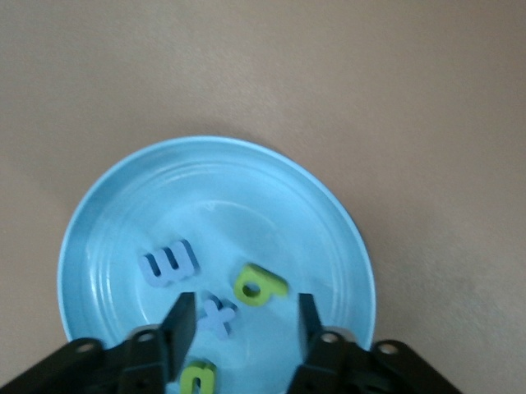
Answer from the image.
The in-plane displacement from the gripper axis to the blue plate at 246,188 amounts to 0.2 cm to the left and 6.7 cm up.
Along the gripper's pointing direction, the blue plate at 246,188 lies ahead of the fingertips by 3.8 cm.
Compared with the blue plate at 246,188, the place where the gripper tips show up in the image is lower.
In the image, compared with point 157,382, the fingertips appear higher.
